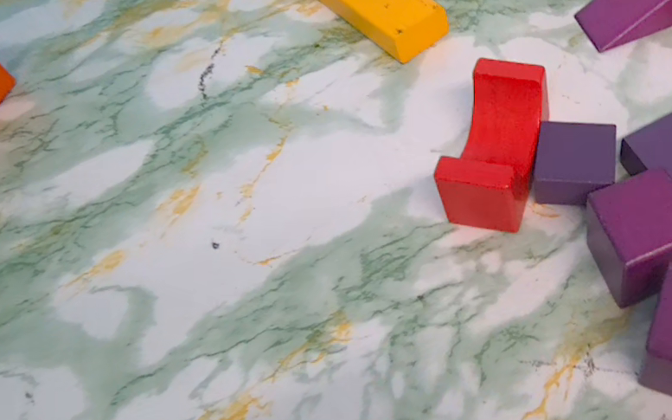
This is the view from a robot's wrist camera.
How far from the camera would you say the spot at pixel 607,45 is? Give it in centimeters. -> It's 24.7 cm away.
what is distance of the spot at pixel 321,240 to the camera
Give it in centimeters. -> Close to 24.1 cm.
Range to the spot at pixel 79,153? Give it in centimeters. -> Close to 30.6 cm.
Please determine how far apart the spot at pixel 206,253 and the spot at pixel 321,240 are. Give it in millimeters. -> It's about 44 mm.
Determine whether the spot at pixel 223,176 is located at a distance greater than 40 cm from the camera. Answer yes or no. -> No
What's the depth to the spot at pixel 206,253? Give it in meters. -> Estimated at 0.255 m.
